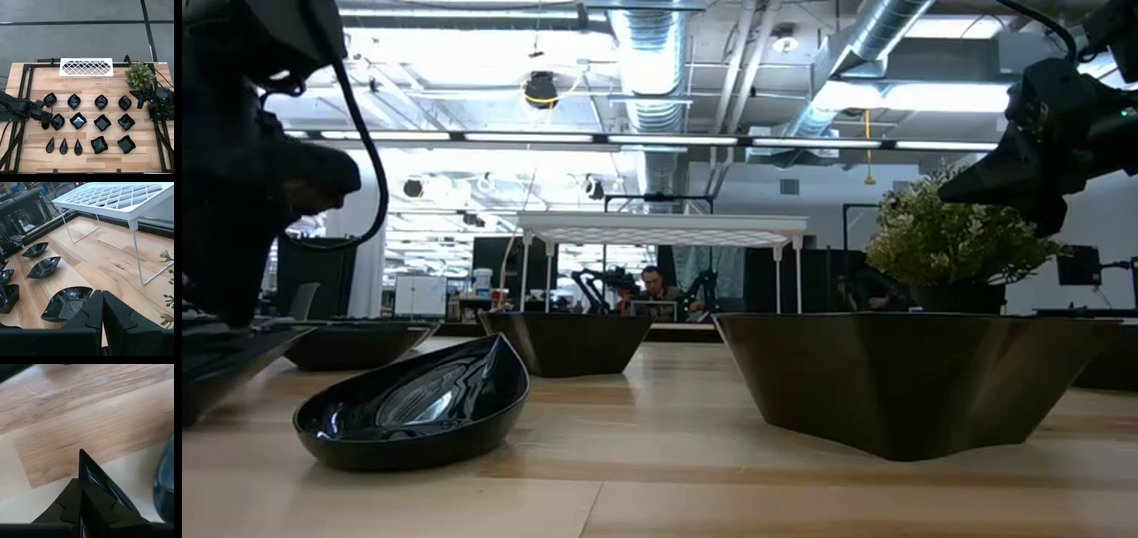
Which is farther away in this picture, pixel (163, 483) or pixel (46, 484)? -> That's pixel (163, 483).
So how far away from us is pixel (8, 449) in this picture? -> Pixel (8, 449) sits about 0.118m away.
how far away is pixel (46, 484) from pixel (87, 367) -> roughly 0.087m
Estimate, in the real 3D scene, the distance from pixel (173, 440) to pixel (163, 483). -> Close to 0.035m.
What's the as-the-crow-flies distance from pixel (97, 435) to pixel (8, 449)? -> About 0.064m, straight-line.
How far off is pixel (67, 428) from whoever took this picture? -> Roughly 0.127m.
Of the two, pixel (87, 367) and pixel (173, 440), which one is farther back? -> Pixel (173, 440) is more distant.
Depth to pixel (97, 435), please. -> I'd say 0.135m.
